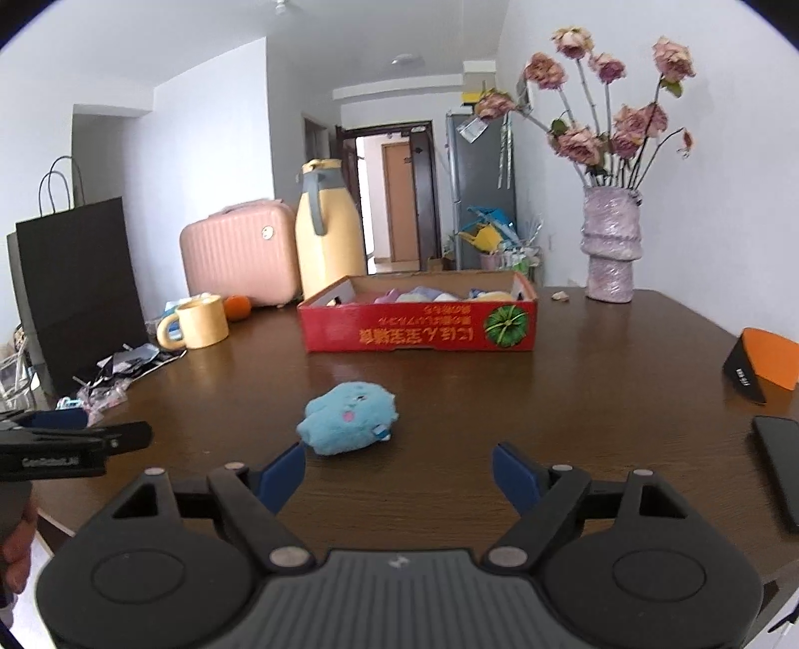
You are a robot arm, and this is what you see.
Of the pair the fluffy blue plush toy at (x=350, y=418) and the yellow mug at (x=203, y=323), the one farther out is the yellow mug.
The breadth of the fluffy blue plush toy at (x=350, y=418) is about 3.3 inches.
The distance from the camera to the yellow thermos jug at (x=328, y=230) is 27.0 inches.
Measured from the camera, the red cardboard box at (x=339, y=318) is 20.0 inches away.
